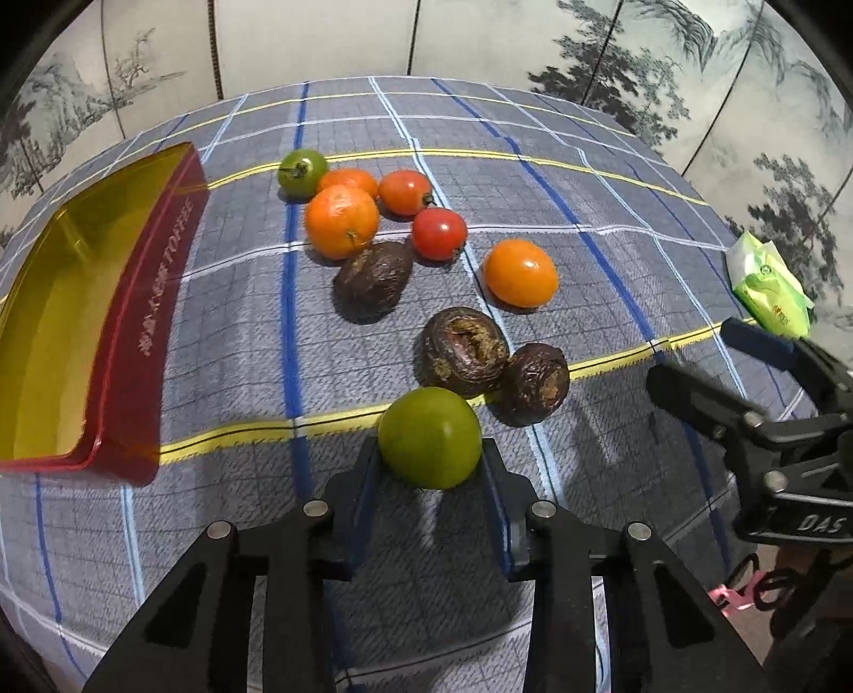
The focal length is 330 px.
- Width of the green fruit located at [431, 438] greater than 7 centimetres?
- nope
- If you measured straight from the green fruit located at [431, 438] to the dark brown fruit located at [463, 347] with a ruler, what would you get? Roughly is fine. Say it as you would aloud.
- four centimetres
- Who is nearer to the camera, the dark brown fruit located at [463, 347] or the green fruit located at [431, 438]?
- the green fruit
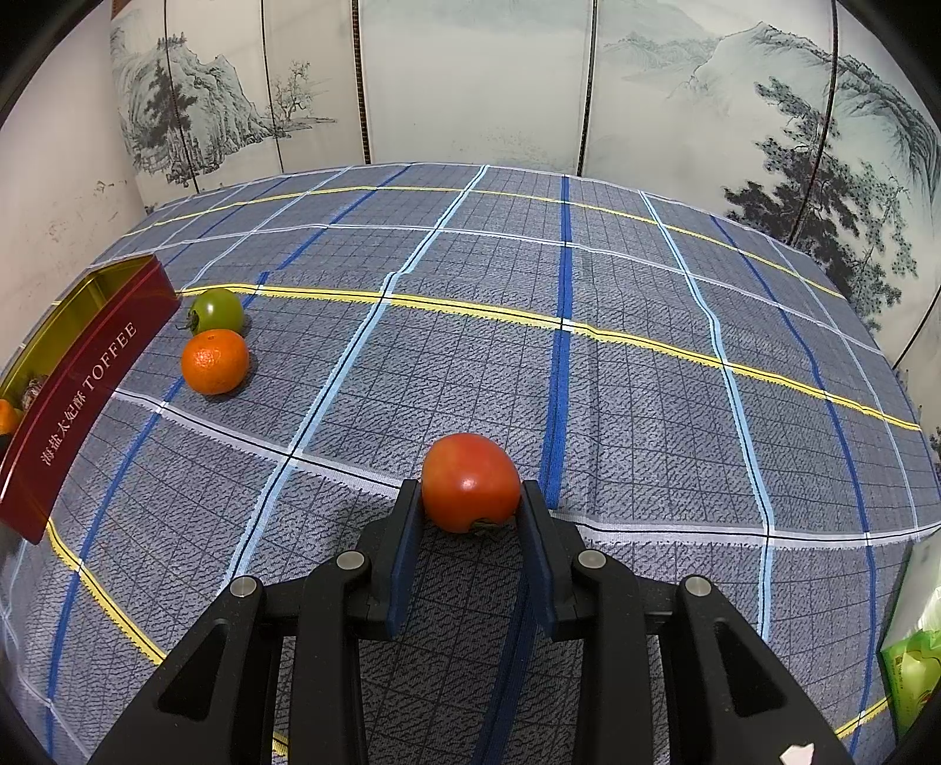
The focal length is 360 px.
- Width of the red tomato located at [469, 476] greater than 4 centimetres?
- nope
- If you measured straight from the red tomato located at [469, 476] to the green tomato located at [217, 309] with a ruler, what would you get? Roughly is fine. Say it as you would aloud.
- seventeen centimetres
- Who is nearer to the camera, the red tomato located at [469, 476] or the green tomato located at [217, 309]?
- the red tomato
